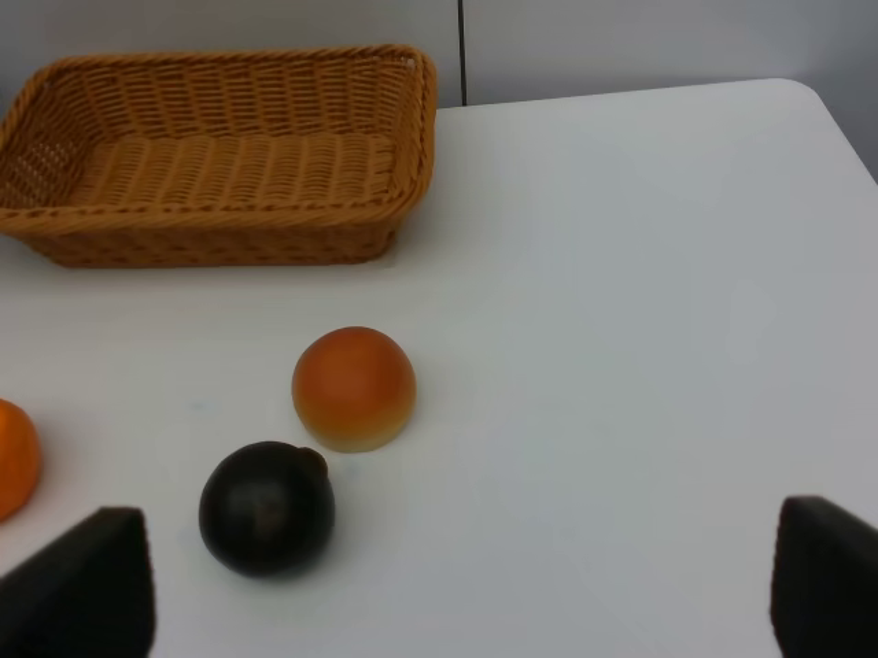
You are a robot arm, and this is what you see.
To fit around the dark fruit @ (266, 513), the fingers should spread 6.0 cm.
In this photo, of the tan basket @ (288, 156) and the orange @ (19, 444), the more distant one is the tan basket.
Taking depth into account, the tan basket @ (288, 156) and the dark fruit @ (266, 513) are 35.5 cm apart.
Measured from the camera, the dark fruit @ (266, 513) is 37.0 cm away.
